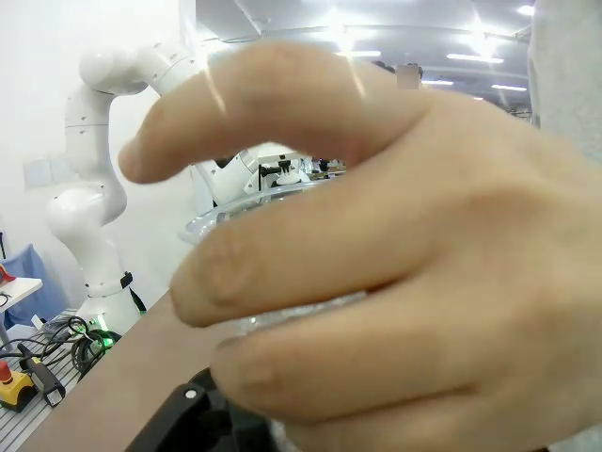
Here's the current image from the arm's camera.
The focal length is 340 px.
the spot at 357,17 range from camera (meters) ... 3.6
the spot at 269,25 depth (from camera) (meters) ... 3.7
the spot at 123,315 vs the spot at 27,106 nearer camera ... spot at 123,315
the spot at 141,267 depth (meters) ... 1.9
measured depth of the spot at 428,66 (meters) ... 4.6
